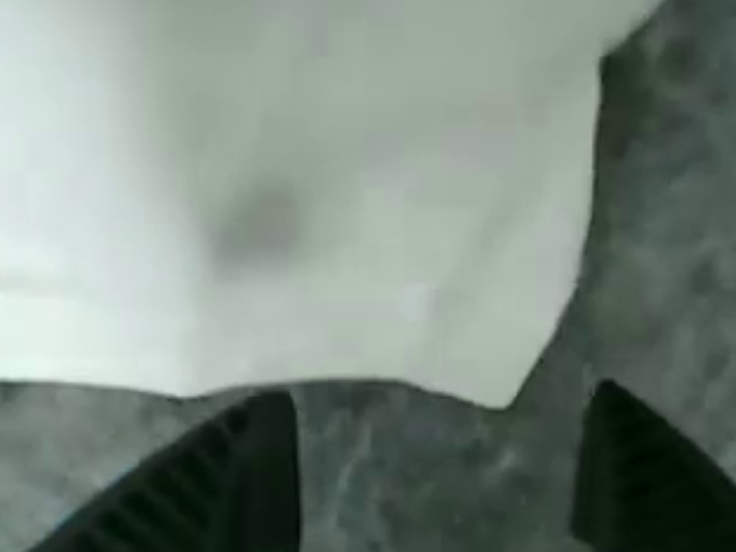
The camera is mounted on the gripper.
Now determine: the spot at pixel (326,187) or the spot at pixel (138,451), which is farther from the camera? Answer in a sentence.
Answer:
The spot at pixel (138,451), it's more distant.
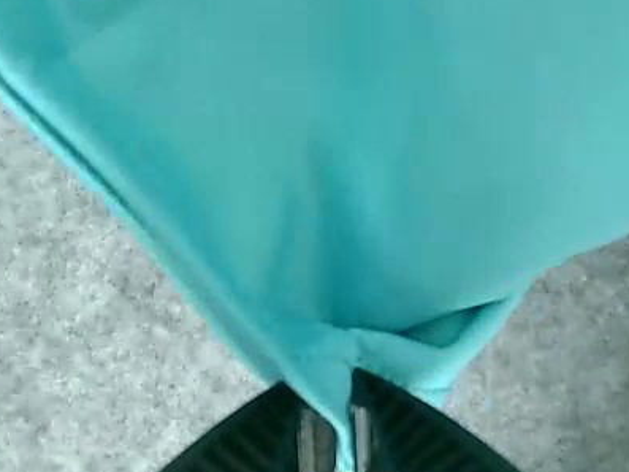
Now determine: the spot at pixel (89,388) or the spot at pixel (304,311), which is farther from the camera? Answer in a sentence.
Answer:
The spot at pixel (89,388), it's more distant.
